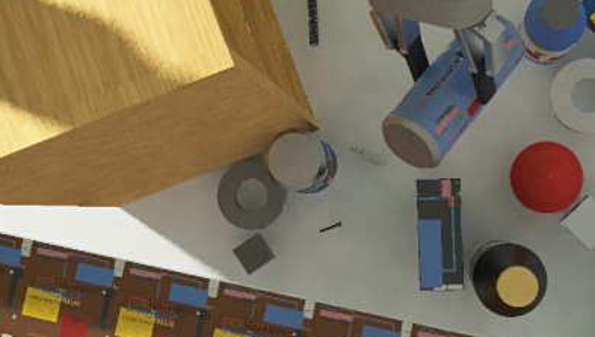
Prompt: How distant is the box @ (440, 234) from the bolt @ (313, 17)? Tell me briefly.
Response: They're about 28.4 centimetres apart.

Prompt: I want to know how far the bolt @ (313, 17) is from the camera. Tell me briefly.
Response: 119.7 centimetres.

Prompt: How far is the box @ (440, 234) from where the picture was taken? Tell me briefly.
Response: The camera is 101.7 centimetres from the box @ (440, 234).

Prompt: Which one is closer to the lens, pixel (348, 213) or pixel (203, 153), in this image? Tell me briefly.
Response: That's pixel (203, 153).

